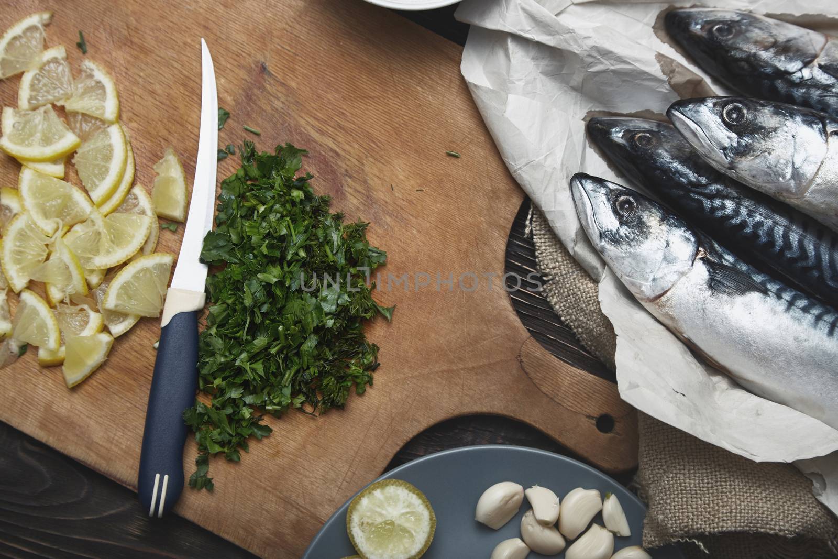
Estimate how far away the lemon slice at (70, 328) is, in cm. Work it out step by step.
Edge pixels: (38, 363), (100, 313)
True size across the line of sight ≈ 4.1 cm
Apparent size = √((100 - 38)² + (363 - 313)²) = 80 px
Focal length ≈ 1390 px
Depth = focal length · true size / apparent size = 1390 · 4.1 / 80 = 71.2 cm
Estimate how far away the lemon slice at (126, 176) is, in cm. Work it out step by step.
Edge pixels: (131, 145), (103, 215)
True size across the line of sight ≈ 3.9 cm
Apparent size = √((131 - 103)² + (215 - 145)²) = 75 px
Depth = focal length · true size / apparent size = 1390 · 3.9 / 75 = 72.3 cm
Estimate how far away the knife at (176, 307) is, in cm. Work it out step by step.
Edge pixels: (212, 59), (152, 518)
True size across the line of sight ≈ 23.5 cm
Apparent size = √((212 - 152)² + (518 - 59)²) = 463 px
Depth = focal length · true size / apparent size = 1390 · 23.5 / 463 = 70.6 cm
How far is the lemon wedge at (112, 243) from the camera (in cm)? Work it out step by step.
Edge pixels: (64, 238), (147, 238)
True size across the line of sight ≈ 4.3 cm
Apparent size = 147 - 64 = 83 px
Depth = focal length · true size / apparent size = 1390 · 4.3 / 83 = 72.0 cm
